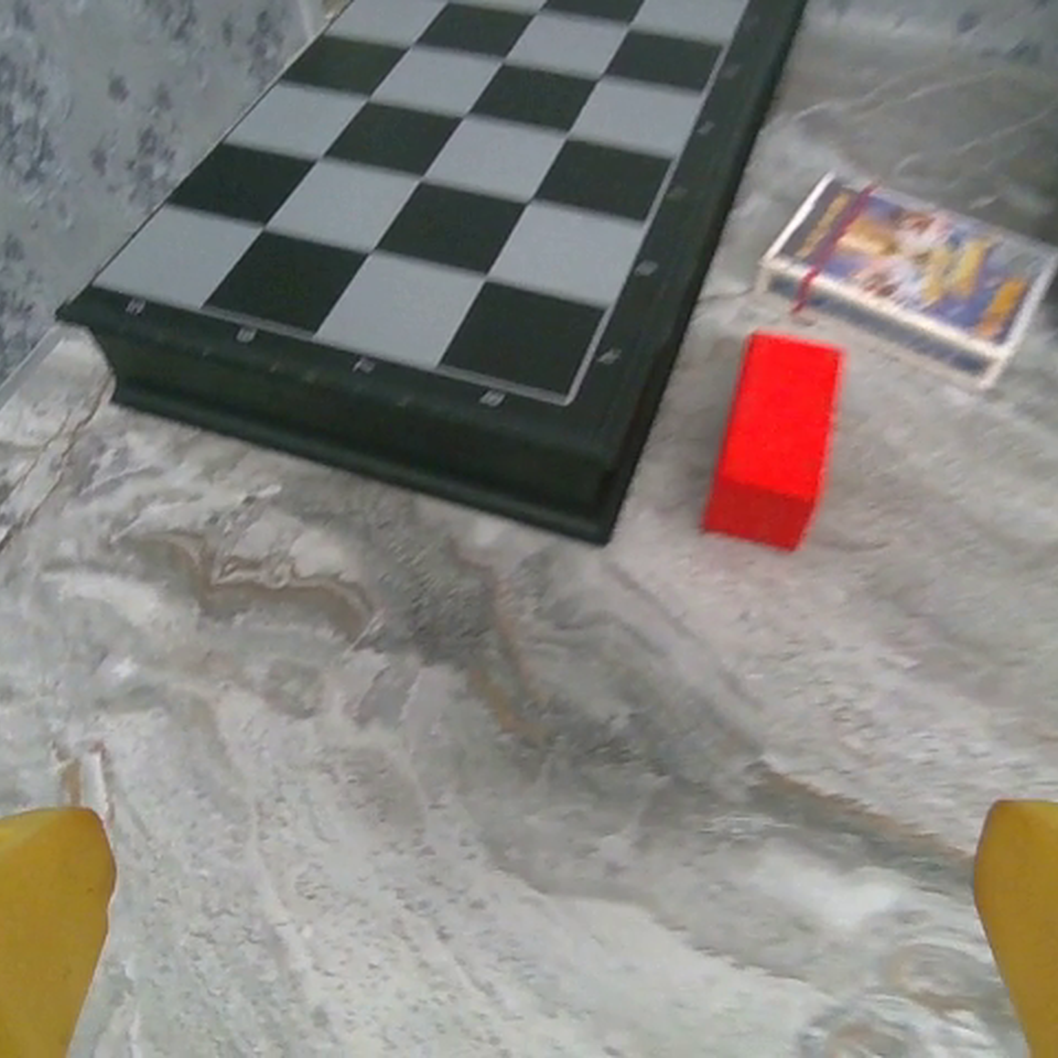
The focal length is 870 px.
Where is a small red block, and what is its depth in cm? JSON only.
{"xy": [774, 437], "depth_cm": 24.7}
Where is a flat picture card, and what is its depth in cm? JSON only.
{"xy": [913, 263], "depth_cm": 30.3}
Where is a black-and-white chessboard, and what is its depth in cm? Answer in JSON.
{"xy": [452, 199], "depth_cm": 29.1}
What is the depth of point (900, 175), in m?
0.359
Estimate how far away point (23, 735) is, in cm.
23.6
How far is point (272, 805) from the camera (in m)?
0.224
